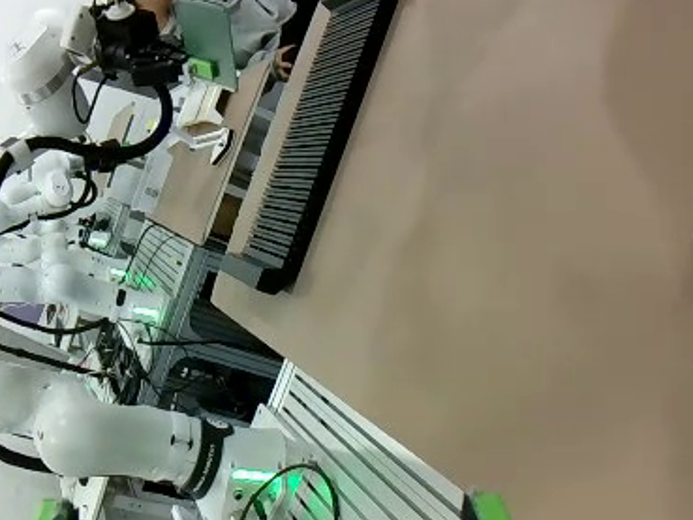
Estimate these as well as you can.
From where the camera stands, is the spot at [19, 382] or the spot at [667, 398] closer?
spot at [667, 398]
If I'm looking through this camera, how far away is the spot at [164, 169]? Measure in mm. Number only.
2907
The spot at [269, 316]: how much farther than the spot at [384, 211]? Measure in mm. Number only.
173
